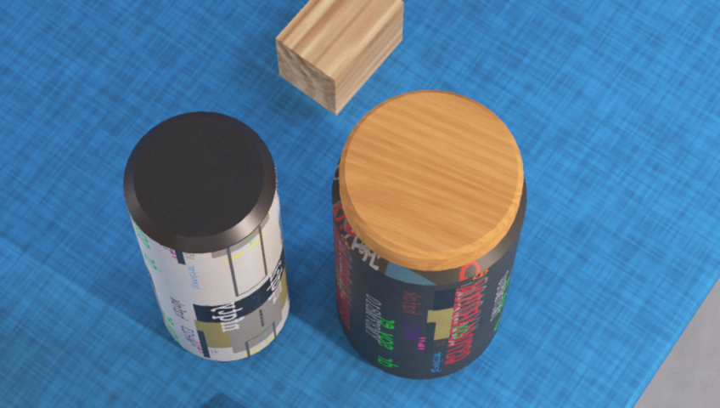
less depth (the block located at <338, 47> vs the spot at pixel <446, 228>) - the spot at pixel <446, 228>
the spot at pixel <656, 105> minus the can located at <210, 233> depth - 6.5 inches
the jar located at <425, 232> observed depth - 23.4 inches
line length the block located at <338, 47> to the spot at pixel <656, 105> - 5.6 inches
